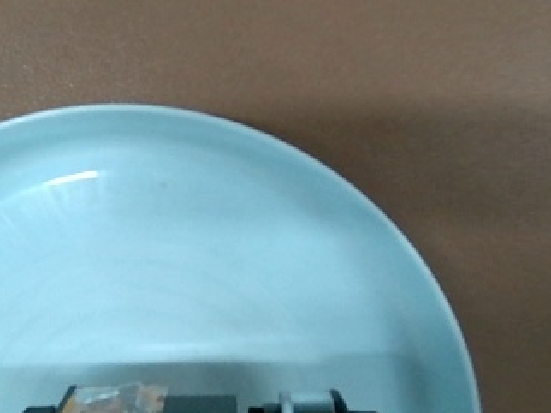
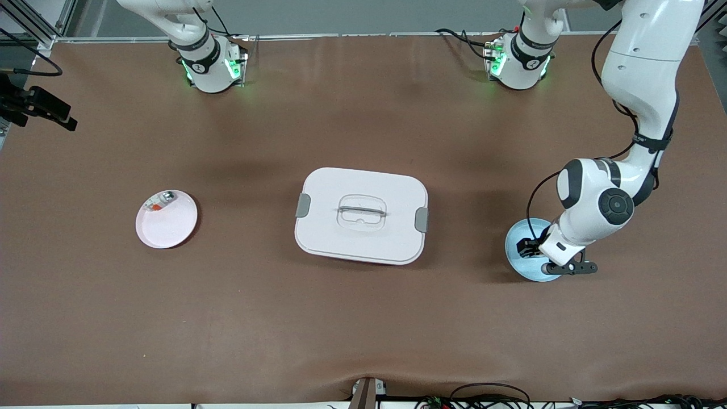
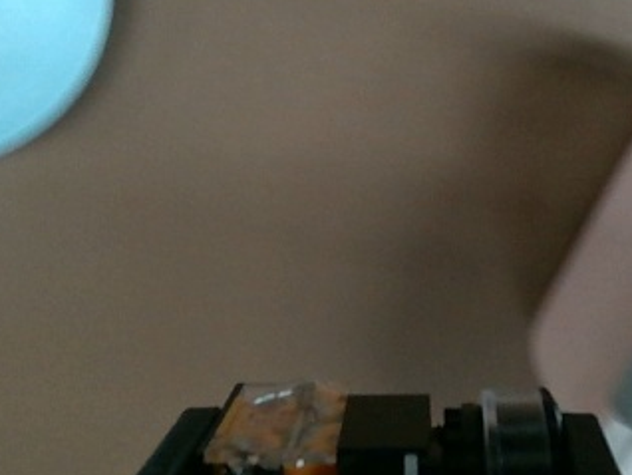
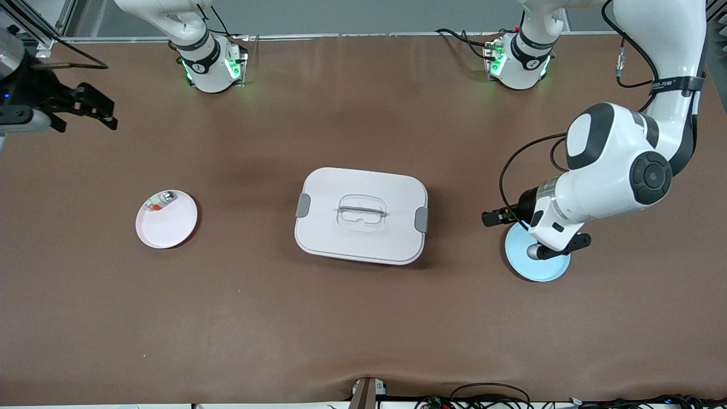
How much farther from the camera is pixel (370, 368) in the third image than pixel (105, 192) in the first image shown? 29.3 cm
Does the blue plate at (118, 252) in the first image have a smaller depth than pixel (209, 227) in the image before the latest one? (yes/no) Yes
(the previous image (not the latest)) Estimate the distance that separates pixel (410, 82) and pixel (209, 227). About 13.0 cm
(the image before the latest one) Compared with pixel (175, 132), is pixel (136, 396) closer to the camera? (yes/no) No
